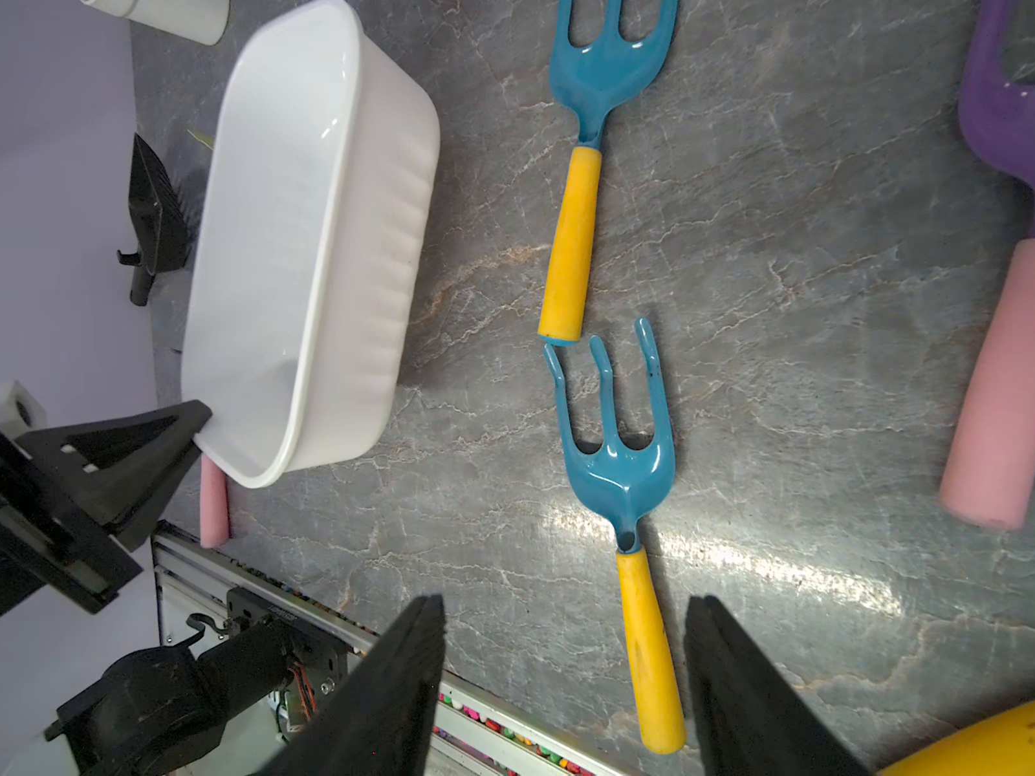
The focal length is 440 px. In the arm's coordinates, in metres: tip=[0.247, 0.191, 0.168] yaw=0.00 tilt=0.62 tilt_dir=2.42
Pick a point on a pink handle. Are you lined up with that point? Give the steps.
Pink handle: at (1003, 421)
Spot straight below the gripper: (701, 460)
Gap right in the picture ≈ 0.112 m
Gap up in the picture ≈ 0.031 m
Picture right, in the arm's axes = (cos(yaw), sin(yaw)) = (cos(0.00), sin(0.00)) = (1.000, 0.000)
Picture up, in the arm's axes = (-sin(yaw), cos(yaw)) = (0.000, 1.000)
Move = gap right × picture right + gap up × picture up = 0.112 × (1.000, 0.000) + 0.031 × (0.000, 1.000) = (0.112, 0.031) m
New position = tip + move = (0.247, 0.191) + (0.112, 0.031) = (0.359, 0.222) m
Distance to move = √(0.112² + 0.031²) = 0.116 m
Lined up (within 0.02 m)? 0.116 ≥ 0.02, so no
